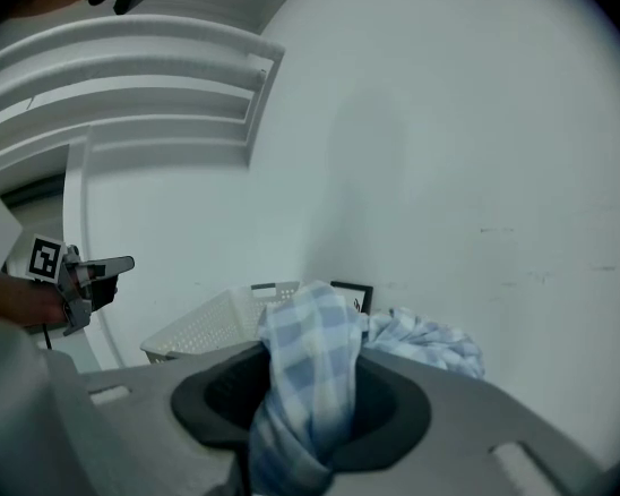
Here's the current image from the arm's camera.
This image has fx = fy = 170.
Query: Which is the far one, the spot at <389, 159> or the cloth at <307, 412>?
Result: spot at <389, 159>
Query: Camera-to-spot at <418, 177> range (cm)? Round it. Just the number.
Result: 35
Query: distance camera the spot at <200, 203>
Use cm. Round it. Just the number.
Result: 85
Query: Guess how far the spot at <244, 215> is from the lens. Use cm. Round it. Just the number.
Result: 101
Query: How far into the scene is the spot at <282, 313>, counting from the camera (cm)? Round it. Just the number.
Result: 10
